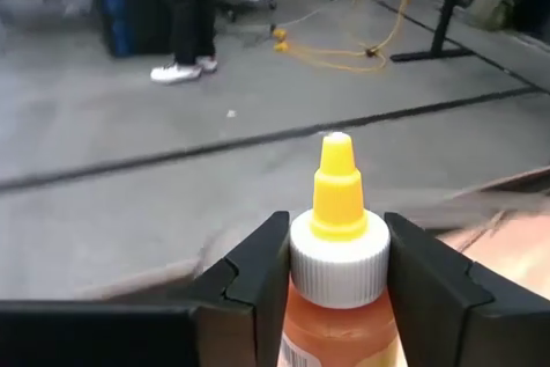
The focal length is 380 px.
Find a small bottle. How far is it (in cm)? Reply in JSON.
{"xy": [340, 334], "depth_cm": 8.8}
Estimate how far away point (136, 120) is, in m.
1.897
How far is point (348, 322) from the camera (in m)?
0.089
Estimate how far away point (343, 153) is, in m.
0.086
